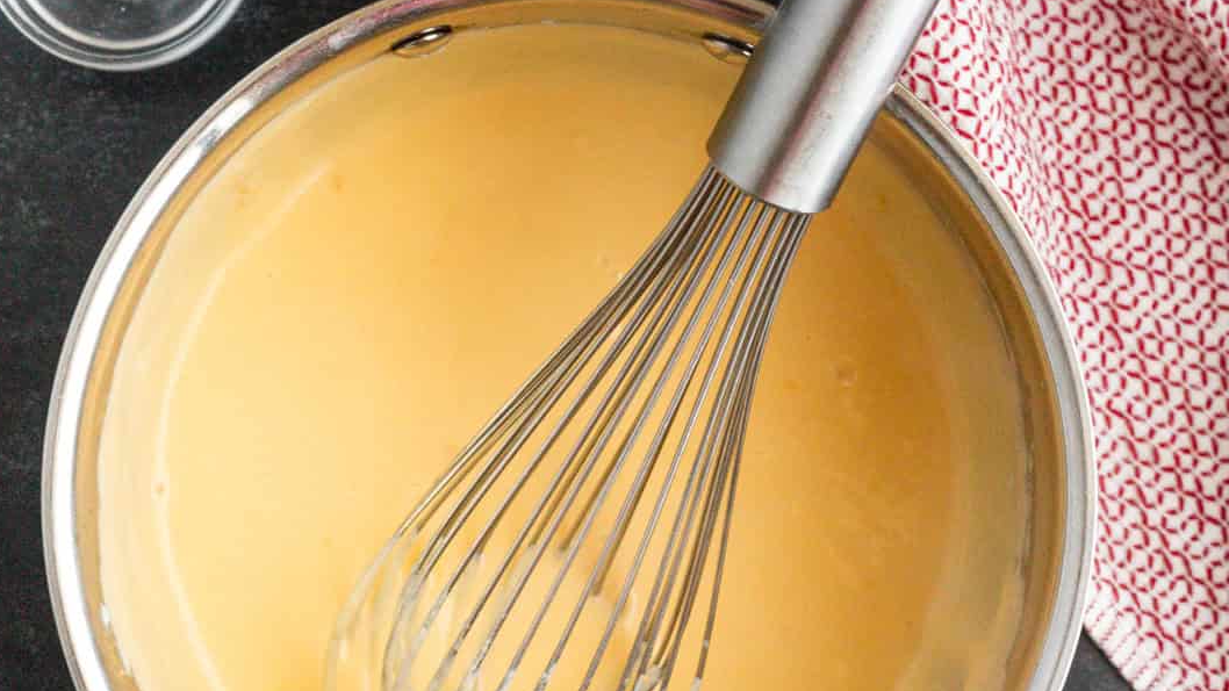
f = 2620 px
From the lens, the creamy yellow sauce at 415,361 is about 516 millimetres away.
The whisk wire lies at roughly 518 millimetres from the camera.
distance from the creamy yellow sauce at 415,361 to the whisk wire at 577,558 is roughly 51 millimetres
